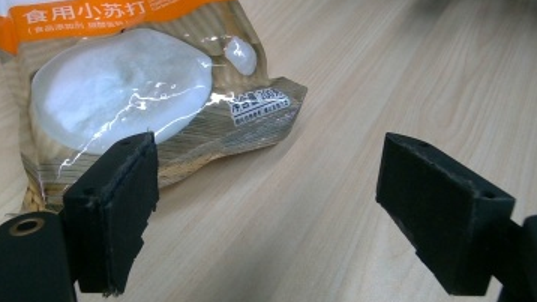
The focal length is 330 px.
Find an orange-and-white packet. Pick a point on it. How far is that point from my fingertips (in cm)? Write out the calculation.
Where the fingertips would meet: at (269, 151), depth ≈ 11.2 cm
Orange-and-white packet: at (126, 38), depth ≈ 18.6 cm
Ahead = object depth - fingertip depth = 18.6 - 11.2 = 7.4 cm
Right of the fingertips ≈ -7.5 cm
Down from the fingertips ≈ -6.0 cm
Straight-line distance = sqrt(ahead^2 + right^2 + down^2) = sqrt(7.4^2 + (-7.5)^2 + (-6.0)^2) = 12.1 cm
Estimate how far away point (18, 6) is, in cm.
19.2
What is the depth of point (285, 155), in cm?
17.5
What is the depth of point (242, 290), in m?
0.134
